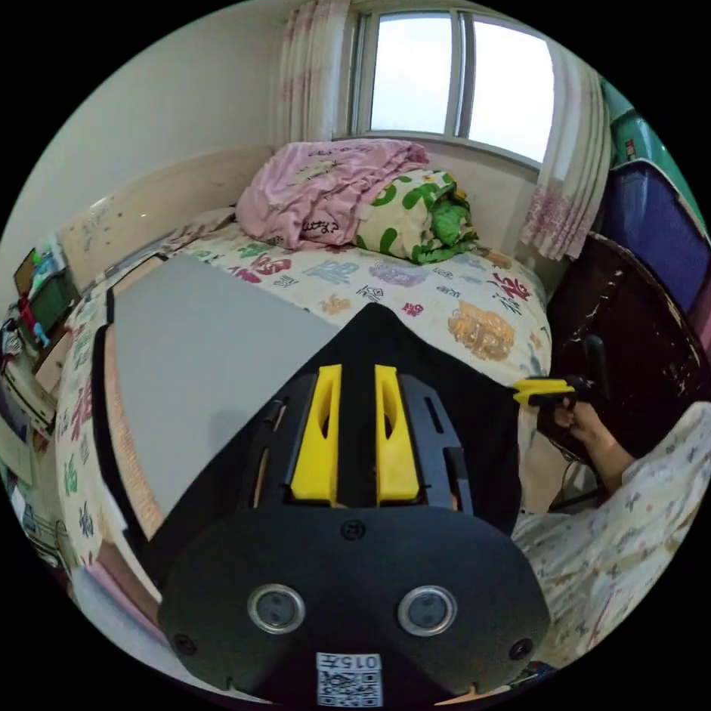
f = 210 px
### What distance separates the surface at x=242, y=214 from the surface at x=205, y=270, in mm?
Approx. 610 mm.

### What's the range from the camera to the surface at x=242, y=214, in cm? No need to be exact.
Approx. 113 cm.

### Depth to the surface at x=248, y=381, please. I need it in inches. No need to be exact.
Approx. 17 in.

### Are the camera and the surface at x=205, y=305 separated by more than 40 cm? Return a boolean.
True

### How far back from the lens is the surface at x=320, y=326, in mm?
Approx. 576 mm.

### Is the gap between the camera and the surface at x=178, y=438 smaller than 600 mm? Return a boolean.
True

